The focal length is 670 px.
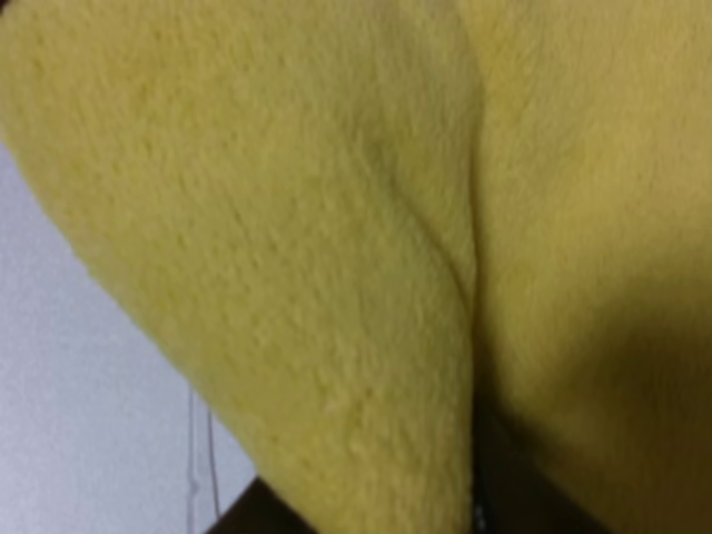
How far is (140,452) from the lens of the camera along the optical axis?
0.130m

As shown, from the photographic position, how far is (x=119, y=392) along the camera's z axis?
13.2 centimetres

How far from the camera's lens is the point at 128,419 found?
13.1 centimetres

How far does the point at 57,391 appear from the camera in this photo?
0.428ft

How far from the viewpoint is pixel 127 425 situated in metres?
0.130

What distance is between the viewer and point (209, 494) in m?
0.130

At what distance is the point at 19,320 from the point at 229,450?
1.88 inches

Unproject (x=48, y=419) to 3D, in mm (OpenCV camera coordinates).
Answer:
(-58, 30, 129)

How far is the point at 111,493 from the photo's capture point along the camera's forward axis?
0.128 m

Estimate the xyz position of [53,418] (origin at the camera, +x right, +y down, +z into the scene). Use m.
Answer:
(-0.057, 0.030, 0.129)

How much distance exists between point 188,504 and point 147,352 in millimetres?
30

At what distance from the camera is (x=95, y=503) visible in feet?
0.418

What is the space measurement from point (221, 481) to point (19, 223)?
0.065 meters

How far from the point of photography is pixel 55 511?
12.6cm

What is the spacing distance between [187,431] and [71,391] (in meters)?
0.023

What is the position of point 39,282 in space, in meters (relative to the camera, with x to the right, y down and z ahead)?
(-0.062, 0.004, 0.134)

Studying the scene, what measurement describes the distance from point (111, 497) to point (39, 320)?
0.037 meters

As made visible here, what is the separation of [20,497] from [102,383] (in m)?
0.025
